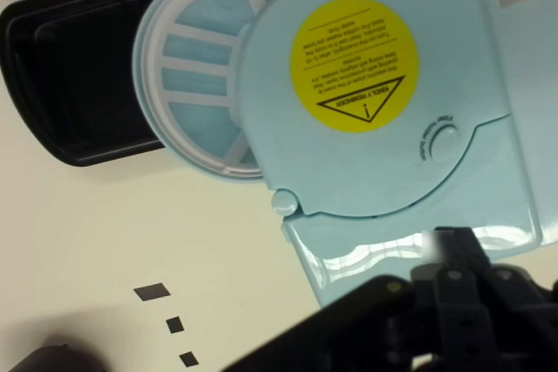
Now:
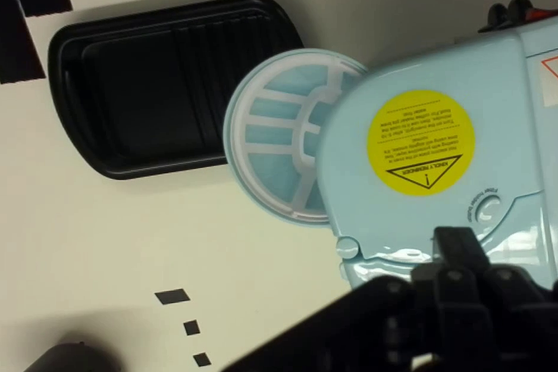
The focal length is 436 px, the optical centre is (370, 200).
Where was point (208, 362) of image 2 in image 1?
[195, 362]
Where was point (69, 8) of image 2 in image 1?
out of view
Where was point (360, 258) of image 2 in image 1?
[301, 214]
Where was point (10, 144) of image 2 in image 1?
out of view
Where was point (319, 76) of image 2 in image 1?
[242, 6]
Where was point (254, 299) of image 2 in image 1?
[237, 291]
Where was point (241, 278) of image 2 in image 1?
[221, 268]
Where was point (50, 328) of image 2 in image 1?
[33, 331]
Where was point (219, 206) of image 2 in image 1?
[189, 190]
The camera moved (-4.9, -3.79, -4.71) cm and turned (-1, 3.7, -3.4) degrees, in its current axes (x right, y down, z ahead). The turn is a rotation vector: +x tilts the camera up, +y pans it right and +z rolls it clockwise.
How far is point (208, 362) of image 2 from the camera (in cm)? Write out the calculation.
Same point in image 1: (195, 362)
Lens distortion: small
With the camera's turn undone = (195, 362) rotated by (1, -3.7, 3.4) degrees = (153, 346)
Disparity in x = 153 - 208 = -55 px
Pixels from centre = 153 - 370 = -217 px
Depth = (focal length * move right - pixels from centre * move ahead) / disparity = (436 * (-4.9) - (-217) * (-4.71)) / (-55) = (-2136.4 - 1022.07) / (-55) = -3158.47 / (-55) = 57.4 cm
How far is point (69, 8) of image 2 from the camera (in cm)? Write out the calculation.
Same point in image 1: out of view, so can't triangulate
Depth by eye: about 43.7 cm
